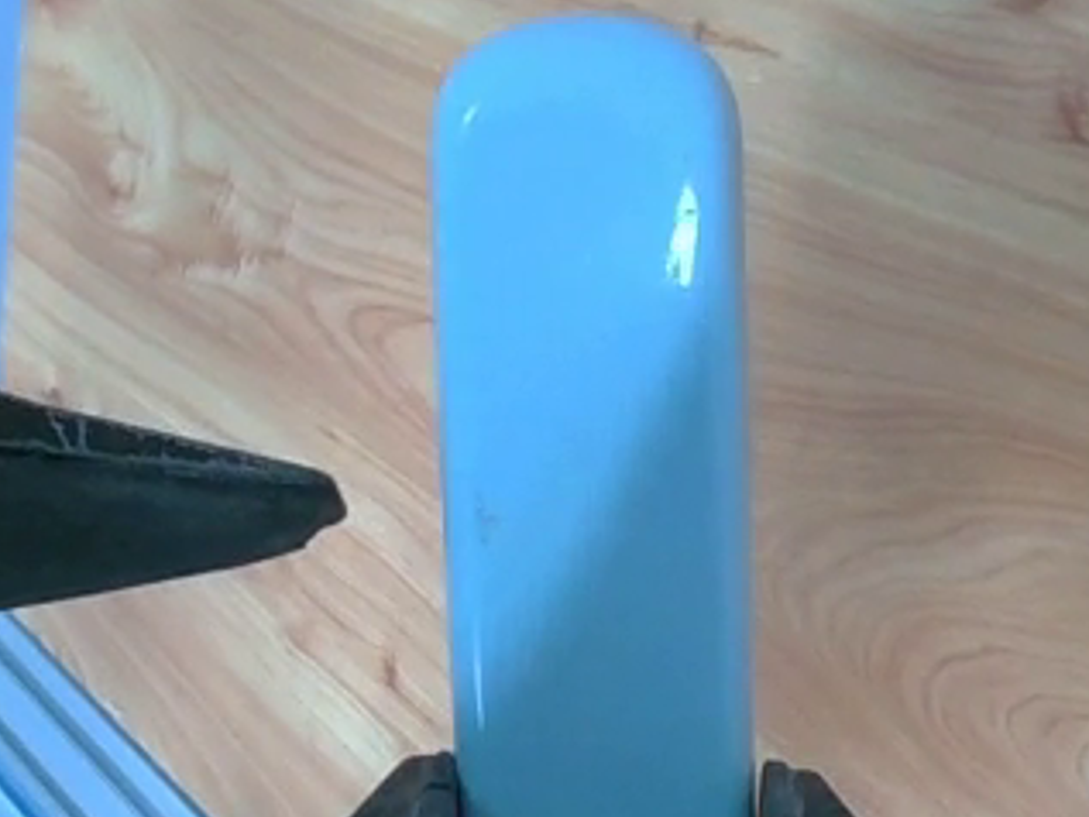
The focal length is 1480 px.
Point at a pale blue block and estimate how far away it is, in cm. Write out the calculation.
Location: (592, 403)
Edge pixels: (451, 580), (746, 572)
Apparent size = sqrt((746 - 451)**2 + (580 - 572)**2) = 295 px
Physical size ~ 2.7 cm
Distance from the camera = focal length * physical size / apparent size = 1480 * 2.7 / 295 = 13.5 cm
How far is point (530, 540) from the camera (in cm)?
13.2
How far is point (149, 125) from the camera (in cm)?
39.9
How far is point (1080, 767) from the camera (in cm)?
23.8
